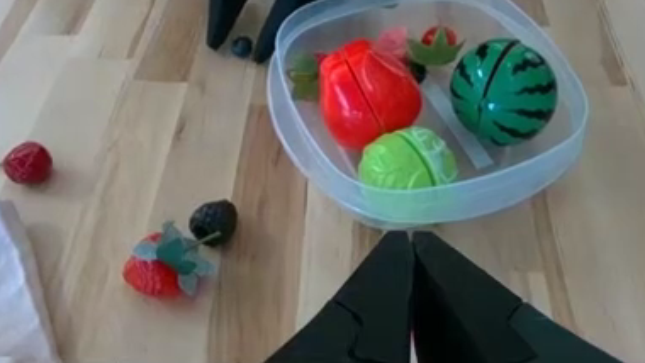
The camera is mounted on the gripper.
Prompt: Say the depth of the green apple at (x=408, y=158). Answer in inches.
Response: Close to 11.1 in.

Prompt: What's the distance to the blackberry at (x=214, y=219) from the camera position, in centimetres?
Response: That's 30.1 cm.

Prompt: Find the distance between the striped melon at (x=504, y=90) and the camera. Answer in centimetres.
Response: The striped melon at (x=504, y=90) sits about 29.2 cm away.

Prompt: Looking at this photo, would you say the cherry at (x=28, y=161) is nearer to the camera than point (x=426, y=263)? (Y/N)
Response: N

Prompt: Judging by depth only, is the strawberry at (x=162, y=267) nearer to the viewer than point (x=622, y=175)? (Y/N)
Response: Y

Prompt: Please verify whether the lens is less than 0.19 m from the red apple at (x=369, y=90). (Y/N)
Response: N

